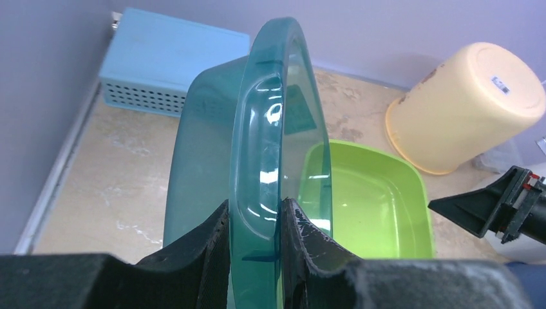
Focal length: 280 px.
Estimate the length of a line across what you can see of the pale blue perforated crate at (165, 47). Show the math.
True size: about 20.9 cm
Edge pixels: (162, 113), (183, 20)
Apparent size = sqrt((183 - 162)^2 + (113 - 20)^2) = 95 px
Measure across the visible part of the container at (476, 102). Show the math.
True size: about 20.2 cm
Edge pixels: (434, 70), (491, 147)
Apparent size = sqrt((491 - 434)^2 + (147 - 70)^2) = 96 px
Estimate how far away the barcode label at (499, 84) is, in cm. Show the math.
True size: about 4.0 cm
Edge pixels: (492, 77), (508, 93)
Apparent size = sqrt((508 - 492)^2 + (93 - 77)^2) = 23 px
Depth = focal length * true size / apparent size = 280 * 4.0 / 23 = 48.7 cm
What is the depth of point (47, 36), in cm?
44.8
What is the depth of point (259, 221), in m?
0.125
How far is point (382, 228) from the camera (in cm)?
60.5
